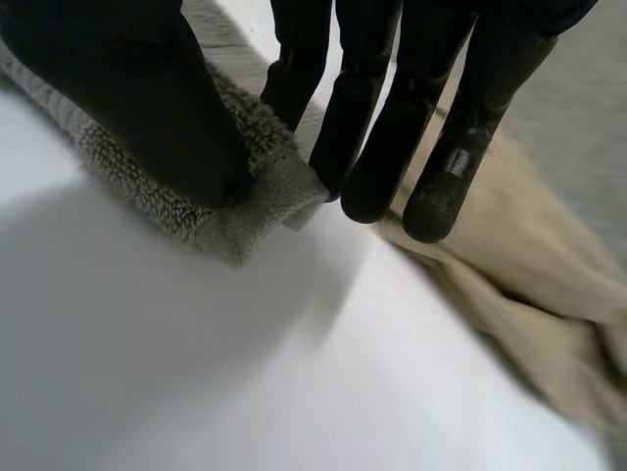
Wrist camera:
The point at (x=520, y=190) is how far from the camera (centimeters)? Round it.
Close to 22 cm.

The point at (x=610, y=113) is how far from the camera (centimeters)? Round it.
Close to 54 cm.

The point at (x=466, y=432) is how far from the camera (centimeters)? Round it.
Close to 18 cm.

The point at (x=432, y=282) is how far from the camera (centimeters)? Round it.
Close to 23 cm.

